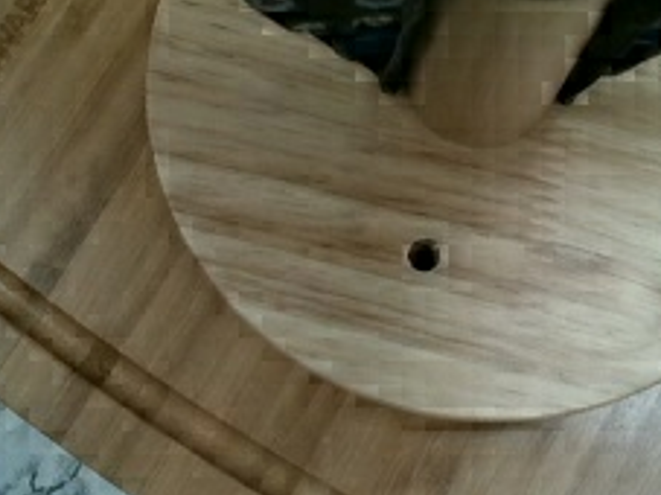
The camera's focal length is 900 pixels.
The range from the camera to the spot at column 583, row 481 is 20cm.
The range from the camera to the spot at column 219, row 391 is 20cm.
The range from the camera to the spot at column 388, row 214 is 19cm.
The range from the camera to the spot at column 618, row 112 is 19cm.
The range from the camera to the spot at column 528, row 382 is 18cm.
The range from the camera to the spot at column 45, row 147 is 22cm.
